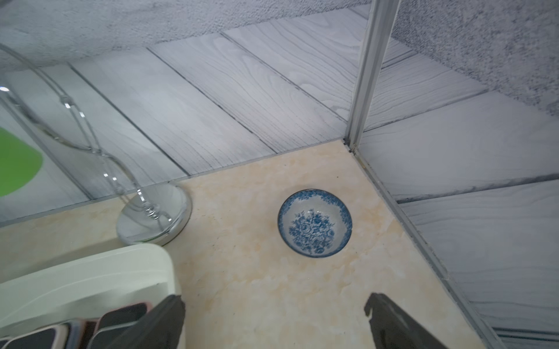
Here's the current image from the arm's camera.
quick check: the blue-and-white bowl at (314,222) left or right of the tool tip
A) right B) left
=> A) right
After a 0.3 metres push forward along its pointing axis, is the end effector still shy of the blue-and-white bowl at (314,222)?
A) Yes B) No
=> B) No
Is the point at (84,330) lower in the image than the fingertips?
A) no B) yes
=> B) yes
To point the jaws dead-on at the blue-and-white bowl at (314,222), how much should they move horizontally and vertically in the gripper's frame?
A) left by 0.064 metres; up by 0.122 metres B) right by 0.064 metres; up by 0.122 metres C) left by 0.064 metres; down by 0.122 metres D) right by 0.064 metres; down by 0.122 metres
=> D) right by 0.064 metres; down by 0.122 metres
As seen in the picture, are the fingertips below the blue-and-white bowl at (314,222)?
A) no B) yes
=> B) yes
